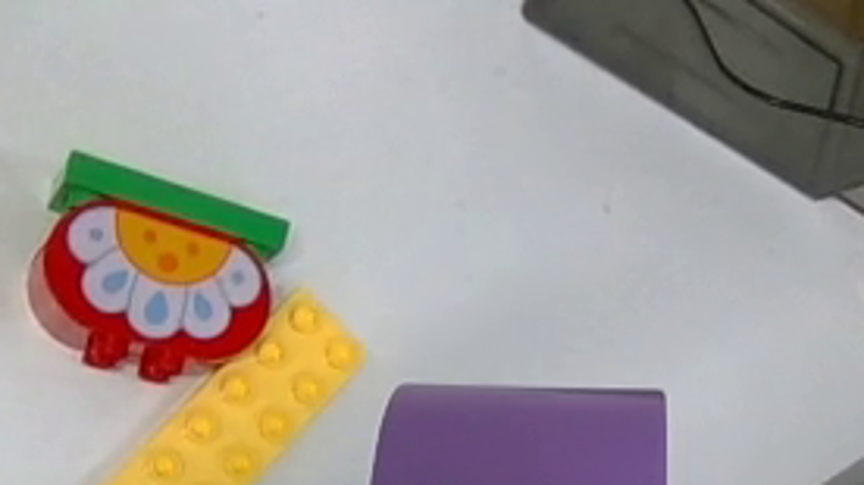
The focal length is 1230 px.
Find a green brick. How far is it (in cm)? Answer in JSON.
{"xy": [89, 176], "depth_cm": 33.7}
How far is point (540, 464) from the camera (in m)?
0.137
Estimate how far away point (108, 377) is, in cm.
36.2
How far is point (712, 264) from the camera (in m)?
0.486
